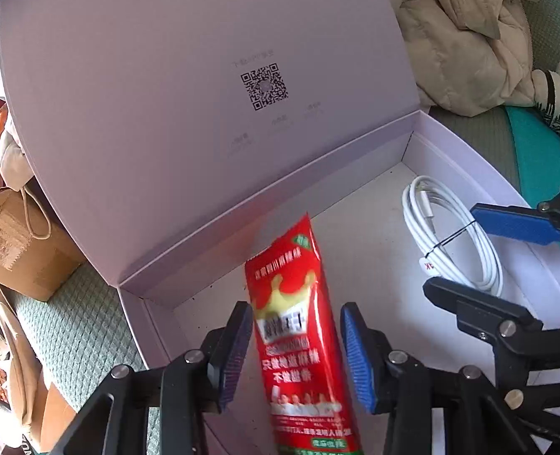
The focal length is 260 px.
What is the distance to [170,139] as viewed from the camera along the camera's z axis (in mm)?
117

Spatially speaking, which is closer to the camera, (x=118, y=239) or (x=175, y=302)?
(x=118, y=239)

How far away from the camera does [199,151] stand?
0.414 feet

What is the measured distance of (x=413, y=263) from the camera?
0.608 feet

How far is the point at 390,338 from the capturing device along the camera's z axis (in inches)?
6.33

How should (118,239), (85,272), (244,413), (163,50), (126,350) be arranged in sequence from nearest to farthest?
1. (163,50)
2. (118,239)
3. (244,413)
4. (126,350)
5. (85,272)

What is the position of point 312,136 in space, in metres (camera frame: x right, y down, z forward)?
(0.019, -0.056, 0.152)

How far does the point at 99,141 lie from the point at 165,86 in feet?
0.138

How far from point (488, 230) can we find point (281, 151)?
0.133m

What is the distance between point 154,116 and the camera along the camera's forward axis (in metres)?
0.108

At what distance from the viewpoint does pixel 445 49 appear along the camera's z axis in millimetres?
203

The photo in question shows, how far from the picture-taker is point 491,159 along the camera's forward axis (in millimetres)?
243

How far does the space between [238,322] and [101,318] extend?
0.612 ft

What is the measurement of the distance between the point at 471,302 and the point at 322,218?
0.150 metres

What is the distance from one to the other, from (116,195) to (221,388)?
10.6 cm

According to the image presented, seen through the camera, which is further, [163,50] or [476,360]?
[476,360]

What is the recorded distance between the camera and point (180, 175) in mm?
126

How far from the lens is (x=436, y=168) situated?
20.0cm

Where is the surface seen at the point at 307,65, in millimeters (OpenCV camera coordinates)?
(14, -95, 129)

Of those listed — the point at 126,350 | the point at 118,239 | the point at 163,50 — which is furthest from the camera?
the point at 126,350

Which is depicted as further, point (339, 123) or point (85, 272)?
point (85, 272)

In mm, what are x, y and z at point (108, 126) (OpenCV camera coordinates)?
(-85, -50, 99)

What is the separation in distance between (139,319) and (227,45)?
161 millimetres
